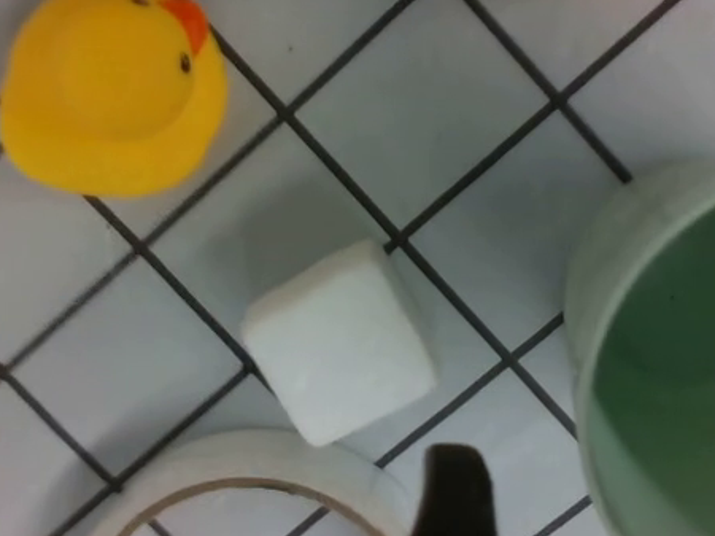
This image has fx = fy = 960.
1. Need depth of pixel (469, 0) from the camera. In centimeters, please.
22.6cm
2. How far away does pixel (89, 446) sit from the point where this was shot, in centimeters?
24.7cm
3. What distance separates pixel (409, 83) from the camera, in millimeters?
229mm
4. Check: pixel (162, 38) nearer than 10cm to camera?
Nope
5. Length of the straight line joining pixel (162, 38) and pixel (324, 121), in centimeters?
5.1cm
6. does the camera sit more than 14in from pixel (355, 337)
Nope
